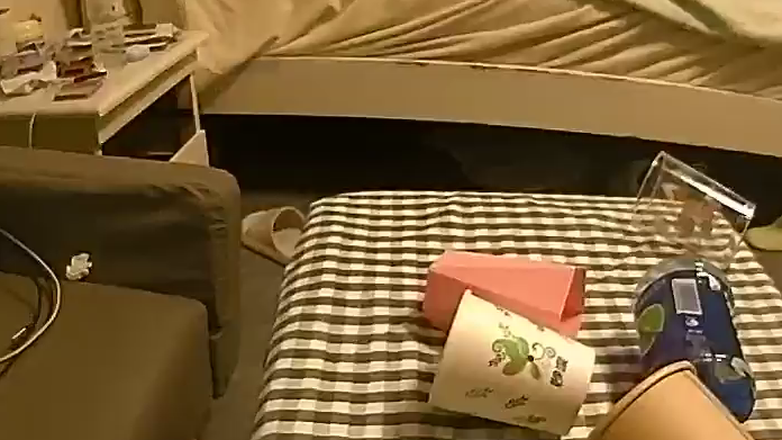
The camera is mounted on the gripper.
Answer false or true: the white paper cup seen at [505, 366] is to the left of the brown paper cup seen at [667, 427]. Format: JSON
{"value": "true"}
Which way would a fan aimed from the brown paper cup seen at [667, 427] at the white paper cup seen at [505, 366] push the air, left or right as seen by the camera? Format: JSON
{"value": "left"}
